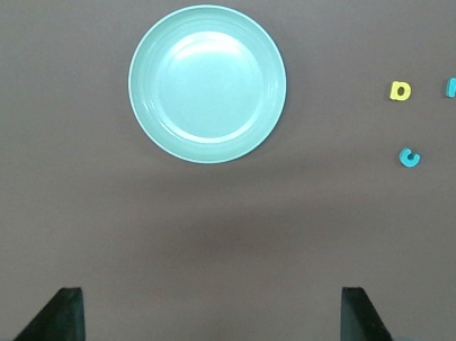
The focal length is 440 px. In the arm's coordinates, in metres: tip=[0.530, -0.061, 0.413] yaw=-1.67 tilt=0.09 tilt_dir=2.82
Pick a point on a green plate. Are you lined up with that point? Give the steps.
Green plate: pixel (208, 84)
Where the gripper would land: (239, 123)
Offset right in the picture ≈ -0.039 m
Offset up in the picture ≈ 0.050 m
Picture right, in the arm's axes = (cos(yaw), sin(yaw)) = (cos(-1.67), sin(-1.67)) = (-0.099, -0.995)
Picture up, in the arm's axes = (-sin(yaw), cos(yaw)) = (0.995, -0.099)
Move = offset right · picture right + offset up · picture up = -0.039 · (-0.099, -0.995) + 0.050 · (0.995, -0.099) = (0.054, 0.034) m
Goal = tip + move = (0.530, -0.061) + (0.054, 0.034) = (0.584, -0.027) m
Length of the move = √(0.054² + 0.034²) = 0.064 m
Lined up (within 0.02 m)? 0.064 ≥ 0.02, so no
